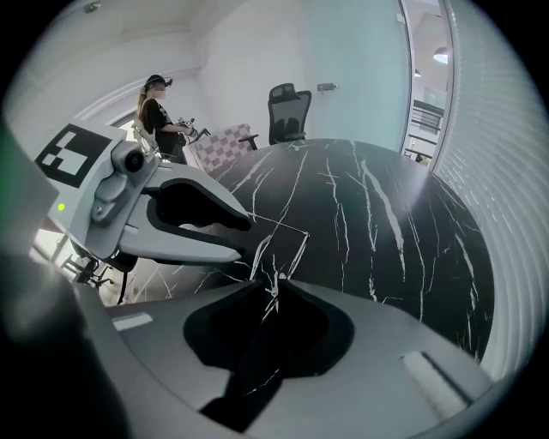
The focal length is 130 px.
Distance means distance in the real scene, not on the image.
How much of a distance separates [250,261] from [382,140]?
1.750m

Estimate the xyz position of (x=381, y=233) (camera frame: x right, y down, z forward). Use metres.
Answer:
(0.158, 0.025, 0.157)

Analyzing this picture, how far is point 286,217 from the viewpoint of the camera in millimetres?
220

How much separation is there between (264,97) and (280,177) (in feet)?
6.406

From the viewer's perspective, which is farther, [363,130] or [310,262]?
[363,130]

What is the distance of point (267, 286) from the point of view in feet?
0.482

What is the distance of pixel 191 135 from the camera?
116.8cm

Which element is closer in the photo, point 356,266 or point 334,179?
point 356,266

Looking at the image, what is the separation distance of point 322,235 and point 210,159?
1385 mm

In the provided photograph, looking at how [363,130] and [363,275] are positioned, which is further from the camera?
[363,130]

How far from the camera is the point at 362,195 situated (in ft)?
0.707

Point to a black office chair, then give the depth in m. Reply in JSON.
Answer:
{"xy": [286, 108], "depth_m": 1.146}

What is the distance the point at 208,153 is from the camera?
1.142m

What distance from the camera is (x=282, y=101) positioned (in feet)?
3.679

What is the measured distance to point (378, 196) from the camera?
8.08 inches

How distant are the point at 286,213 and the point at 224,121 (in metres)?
2.890

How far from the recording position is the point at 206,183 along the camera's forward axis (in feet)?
0.407

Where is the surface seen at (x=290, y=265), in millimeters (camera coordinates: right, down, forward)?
(21, 63, 160)

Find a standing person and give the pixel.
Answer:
(158, 111)
